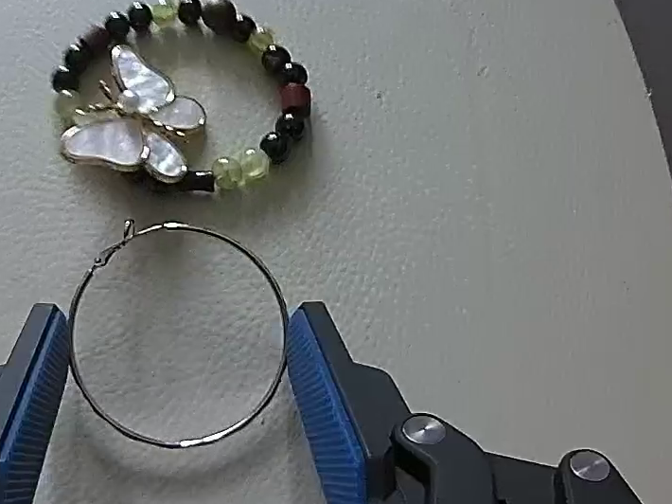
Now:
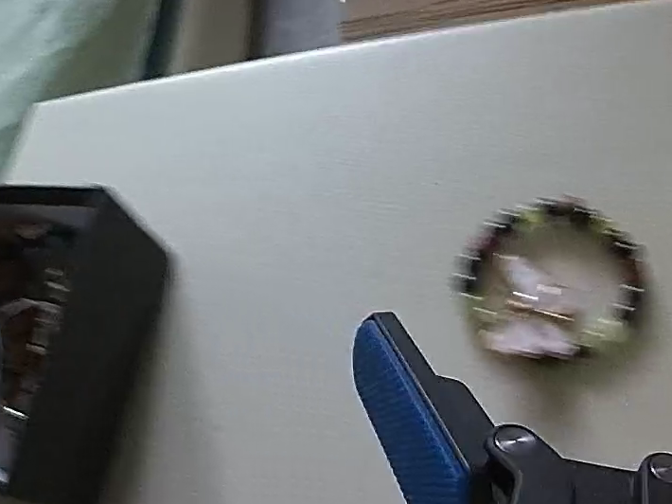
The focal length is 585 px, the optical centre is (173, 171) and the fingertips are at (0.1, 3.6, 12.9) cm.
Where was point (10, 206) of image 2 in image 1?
out of view
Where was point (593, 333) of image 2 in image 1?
[221, 161]
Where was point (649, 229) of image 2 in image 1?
[325, 57]
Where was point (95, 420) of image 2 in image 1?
out of view
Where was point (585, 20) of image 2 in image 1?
out of view
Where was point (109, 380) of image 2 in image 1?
out of view
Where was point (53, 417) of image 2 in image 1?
out of view
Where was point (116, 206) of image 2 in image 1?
out of view
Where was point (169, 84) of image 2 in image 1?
out of view
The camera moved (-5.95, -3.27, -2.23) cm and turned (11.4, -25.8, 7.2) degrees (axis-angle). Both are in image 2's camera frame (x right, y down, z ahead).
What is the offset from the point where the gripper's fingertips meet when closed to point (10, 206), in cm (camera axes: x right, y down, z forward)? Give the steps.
In image 1: out of view, so can't triangulate
Estimated depth ≈ 24.1 cm
Right of the camera ≈ -6.9 cm
Down from the camera ≈ 1.5 cm
From the fingertips = (right, down, depth) - fingertips = (-6.9, 1.5, 24.1) - (0.1, 3.6, 12.9) = (-7.0, -2.1, 11.2) cm
Between the fingers? no
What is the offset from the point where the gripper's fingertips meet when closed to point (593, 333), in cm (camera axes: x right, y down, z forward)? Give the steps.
In image 1: (221, 161)
Lens distortion: too large to triangulate
Estimated depth ≈ 14.8 cm
Right of the camera ≈ 13.6 cm
Down from the camera ≈ 5.2 cm
From the fingertips = (right, down, depth) - fingertips = (13.6, 5.2, 14.8) - (0.1, 3.6, 12.9) = (13.5, 1.6, 1.9) cm
Between the fingers? no
